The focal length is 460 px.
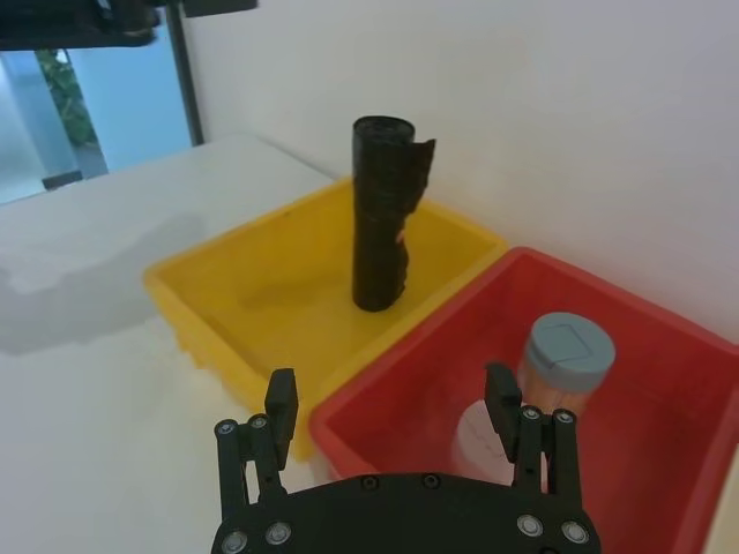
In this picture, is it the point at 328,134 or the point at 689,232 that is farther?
the point at 328,134

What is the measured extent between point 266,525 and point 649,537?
0.908 ft

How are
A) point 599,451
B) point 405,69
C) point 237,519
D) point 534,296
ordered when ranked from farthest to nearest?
1. point 405,69
2. point 534,296
3. point 599,451
4. point 237,519

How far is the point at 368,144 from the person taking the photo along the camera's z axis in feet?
1.014

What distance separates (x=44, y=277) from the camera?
445 mm

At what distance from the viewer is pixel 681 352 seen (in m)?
0.317

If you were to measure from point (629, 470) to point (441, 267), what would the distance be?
0.716 ft

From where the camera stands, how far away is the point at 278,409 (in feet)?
0.484

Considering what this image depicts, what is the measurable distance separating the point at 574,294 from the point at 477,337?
8.3cm

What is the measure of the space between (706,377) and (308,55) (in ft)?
1.714

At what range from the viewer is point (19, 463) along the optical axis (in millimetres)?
307

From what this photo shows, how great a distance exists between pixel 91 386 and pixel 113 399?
0.083 feet

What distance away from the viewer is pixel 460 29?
0.405m

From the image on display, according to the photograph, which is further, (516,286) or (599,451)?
(516,286)

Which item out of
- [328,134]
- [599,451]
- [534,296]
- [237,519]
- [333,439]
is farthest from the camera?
[328,134]

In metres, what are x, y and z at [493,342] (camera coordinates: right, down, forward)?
(0.103, 0.055, 0.385)

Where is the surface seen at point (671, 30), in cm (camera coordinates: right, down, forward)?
(20.3, -16.7, 30.4)

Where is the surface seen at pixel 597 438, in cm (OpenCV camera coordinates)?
(16.2, 11.6, 32.3)

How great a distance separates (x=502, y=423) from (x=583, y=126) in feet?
1.005

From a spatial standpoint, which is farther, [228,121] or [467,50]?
[228,121]

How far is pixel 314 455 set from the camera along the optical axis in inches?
11.80

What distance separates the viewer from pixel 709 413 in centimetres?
31.2

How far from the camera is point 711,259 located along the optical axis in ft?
1.137
